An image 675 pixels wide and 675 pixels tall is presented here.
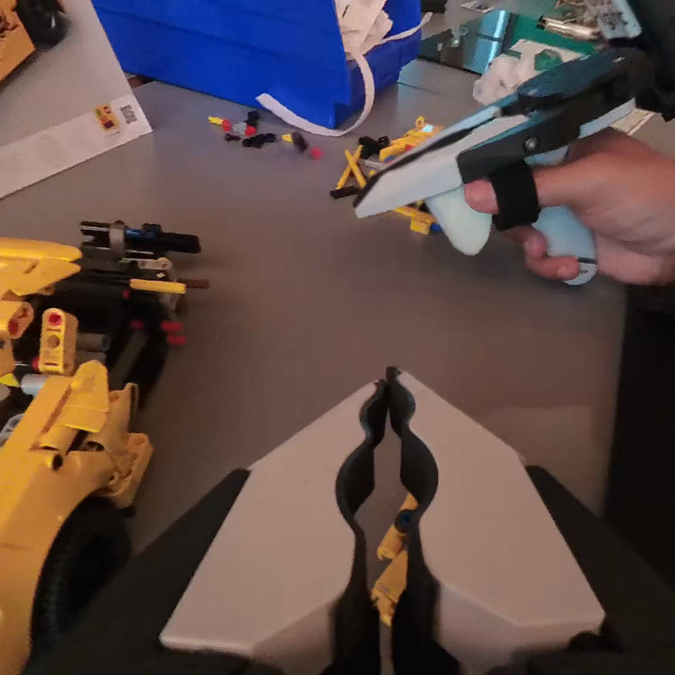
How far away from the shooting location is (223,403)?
24.0 centimetres

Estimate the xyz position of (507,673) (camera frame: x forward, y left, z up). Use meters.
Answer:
(0.050, -0.021, -0.042)

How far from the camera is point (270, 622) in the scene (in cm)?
6.1

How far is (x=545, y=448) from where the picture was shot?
220 millimetres

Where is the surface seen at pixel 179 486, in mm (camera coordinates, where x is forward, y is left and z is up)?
(203, 67, -67)

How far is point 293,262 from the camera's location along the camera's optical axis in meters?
0.34

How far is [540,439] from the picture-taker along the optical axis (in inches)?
8.84

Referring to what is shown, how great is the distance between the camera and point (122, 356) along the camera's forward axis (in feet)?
0.79

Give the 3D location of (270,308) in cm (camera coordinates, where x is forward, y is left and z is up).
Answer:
(29.8, 3.8, 1.3)

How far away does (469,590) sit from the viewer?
63 mm

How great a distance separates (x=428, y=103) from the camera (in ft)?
1.94

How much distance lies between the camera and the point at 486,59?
0.75 metres
